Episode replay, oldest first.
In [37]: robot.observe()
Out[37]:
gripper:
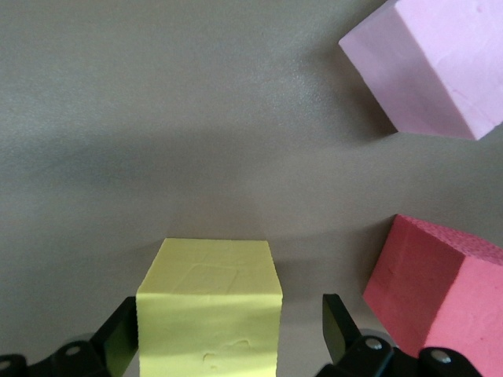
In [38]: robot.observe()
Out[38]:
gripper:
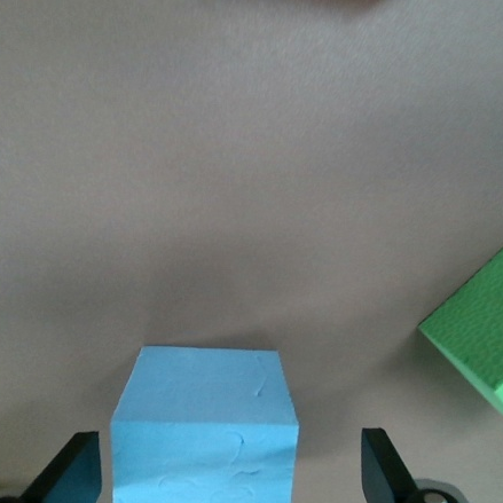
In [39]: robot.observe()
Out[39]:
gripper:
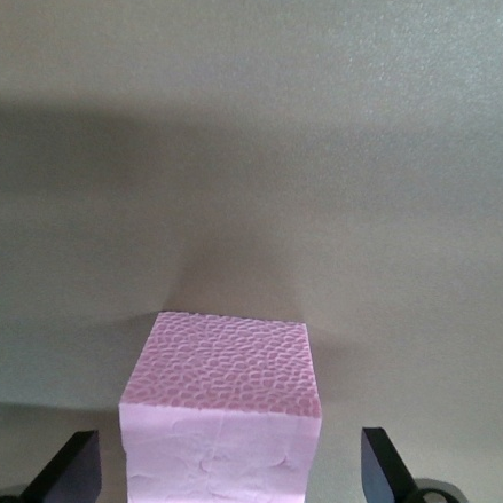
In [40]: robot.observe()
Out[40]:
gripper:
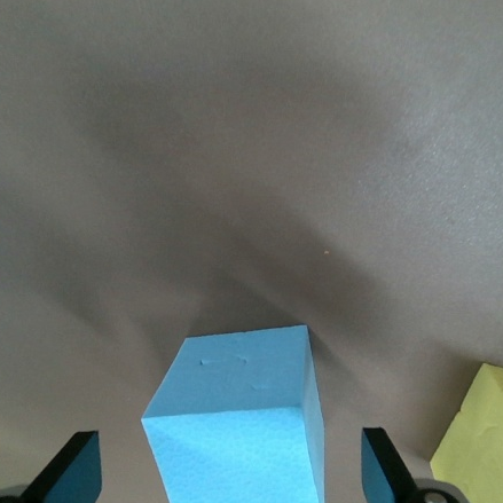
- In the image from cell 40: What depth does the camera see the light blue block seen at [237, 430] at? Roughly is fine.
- roughly 16 cm
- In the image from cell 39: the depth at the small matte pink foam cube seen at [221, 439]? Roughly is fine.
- roughly 13 cm
